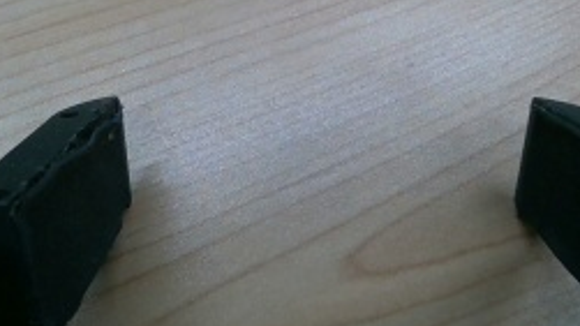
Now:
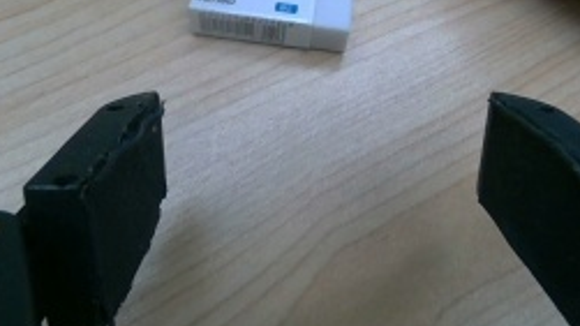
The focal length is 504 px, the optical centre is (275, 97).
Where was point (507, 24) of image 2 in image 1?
out of view
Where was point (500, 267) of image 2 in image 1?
out of view
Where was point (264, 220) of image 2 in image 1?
[569, 56]
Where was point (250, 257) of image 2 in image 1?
[562, 85]
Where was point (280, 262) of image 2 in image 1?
out of view
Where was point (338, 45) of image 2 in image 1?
out of view
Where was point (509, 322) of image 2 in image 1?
out of view
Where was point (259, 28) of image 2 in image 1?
out of view
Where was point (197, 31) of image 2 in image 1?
out of view
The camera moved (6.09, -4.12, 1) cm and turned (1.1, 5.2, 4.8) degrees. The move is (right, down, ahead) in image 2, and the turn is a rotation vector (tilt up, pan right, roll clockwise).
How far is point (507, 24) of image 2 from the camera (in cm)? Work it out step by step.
In image 1: out of view, so can't triangulate
Depth ≈ 14.7 cm
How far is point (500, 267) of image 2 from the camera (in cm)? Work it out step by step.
In image 1: out of view, so can't triangulate
Depth ≈ 11.2 cm
